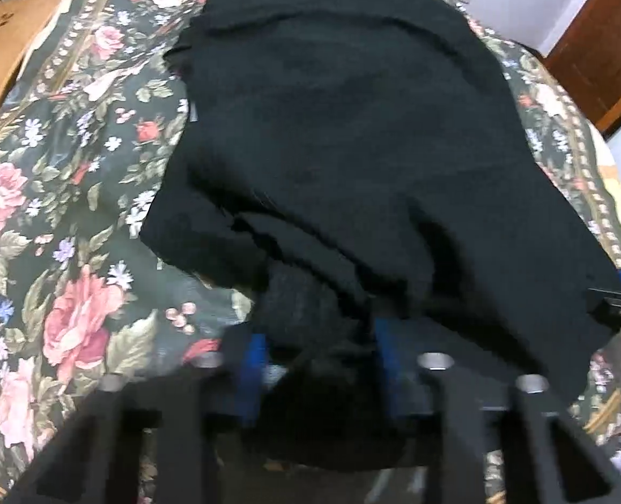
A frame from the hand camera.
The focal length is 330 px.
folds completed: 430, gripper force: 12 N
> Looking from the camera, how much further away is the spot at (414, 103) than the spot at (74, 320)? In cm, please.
The gap is 5.5cm.
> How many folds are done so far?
430 folds have been completed.
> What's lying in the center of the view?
It's a black piece of clothing or cloth, loosely spread out with some folds.
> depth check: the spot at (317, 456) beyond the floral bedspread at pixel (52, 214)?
No.
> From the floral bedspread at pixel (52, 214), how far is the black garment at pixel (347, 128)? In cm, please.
~21.1cm
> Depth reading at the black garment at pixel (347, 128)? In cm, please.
Approximately 16.6cm.
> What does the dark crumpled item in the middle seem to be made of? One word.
Fabric
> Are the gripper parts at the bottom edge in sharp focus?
No, they're blurry.
